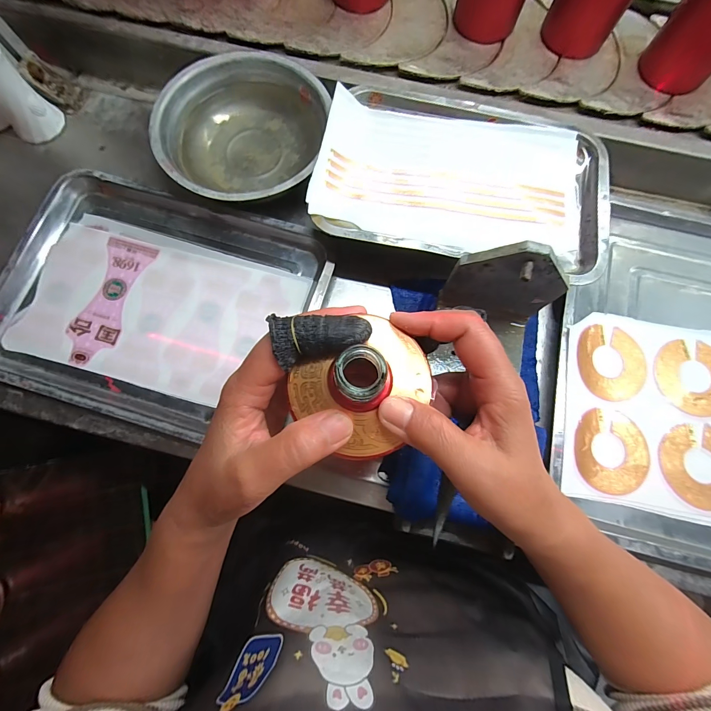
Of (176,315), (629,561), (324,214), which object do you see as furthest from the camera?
(176,315)

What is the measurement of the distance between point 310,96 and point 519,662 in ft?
1.852

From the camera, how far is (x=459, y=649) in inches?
8.50

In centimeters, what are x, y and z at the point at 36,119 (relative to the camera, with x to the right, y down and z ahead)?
(-39.3, -29.0, 41.2)

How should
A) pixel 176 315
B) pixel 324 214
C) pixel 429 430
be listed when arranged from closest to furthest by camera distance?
pixel 429 430 < pixel 324 214 < pixel 176 315

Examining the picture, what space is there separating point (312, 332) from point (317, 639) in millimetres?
198

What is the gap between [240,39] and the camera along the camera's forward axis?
1.419 feet

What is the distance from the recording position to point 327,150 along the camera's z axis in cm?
35.4

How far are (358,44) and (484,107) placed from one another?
0.193m

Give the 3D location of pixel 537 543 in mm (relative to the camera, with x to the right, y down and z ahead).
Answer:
(99, 102, 182)

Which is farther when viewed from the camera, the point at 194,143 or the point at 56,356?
the point at 194,143

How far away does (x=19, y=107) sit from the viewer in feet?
1.303

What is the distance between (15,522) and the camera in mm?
459

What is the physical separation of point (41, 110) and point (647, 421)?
787mm

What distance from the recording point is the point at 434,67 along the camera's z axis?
0.428m

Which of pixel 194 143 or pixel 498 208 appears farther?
pixel 194 143

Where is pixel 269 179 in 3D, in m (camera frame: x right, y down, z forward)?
(-0.106, -0.219, 0.415)

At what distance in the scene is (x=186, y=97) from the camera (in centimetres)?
39.4

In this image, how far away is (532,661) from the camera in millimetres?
207

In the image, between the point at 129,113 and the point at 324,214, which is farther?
the point at 129,113

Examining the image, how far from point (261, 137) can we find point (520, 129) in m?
0.311

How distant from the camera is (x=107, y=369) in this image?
35.8 cm

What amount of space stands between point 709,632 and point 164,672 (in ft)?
1.248
